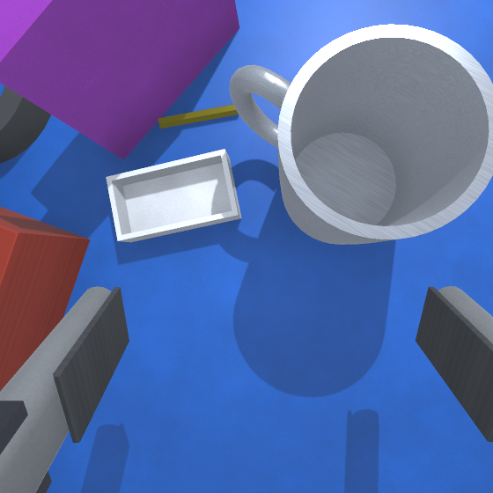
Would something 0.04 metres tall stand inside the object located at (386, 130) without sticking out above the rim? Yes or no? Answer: Yes
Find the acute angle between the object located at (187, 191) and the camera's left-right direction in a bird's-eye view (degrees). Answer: 12
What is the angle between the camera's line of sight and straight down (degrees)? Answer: 6
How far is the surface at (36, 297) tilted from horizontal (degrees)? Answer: 90
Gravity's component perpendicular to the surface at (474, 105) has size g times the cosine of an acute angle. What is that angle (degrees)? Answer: 90
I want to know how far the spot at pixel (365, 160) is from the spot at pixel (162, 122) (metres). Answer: 0.12
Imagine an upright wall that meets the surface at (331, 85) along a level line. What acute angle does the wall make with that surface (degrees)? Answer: 0
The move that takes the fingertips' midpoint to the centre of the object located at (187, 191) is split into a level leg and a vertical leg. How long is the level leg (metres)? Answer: 0.08
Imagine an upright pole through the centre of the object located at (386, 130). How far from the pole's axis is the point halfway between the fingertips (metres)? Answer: 0.07
